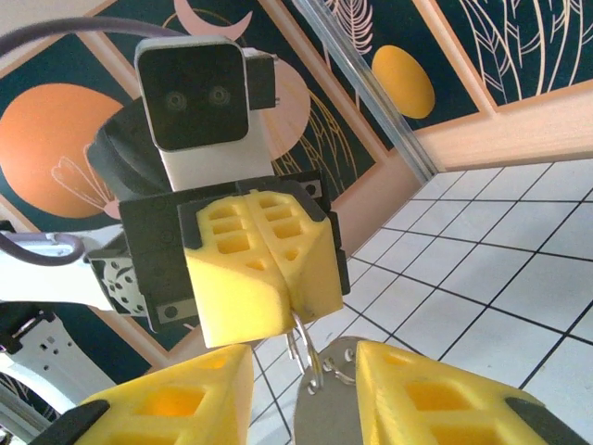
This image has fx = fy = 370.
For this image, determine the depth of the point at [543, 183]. around 57.8 centimeters
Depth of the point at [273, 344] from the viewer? around 75.0 centimeters
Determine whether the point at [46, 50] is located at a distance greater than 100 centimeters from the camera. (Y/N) N
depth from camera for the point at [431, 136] around 85.1 centimeters
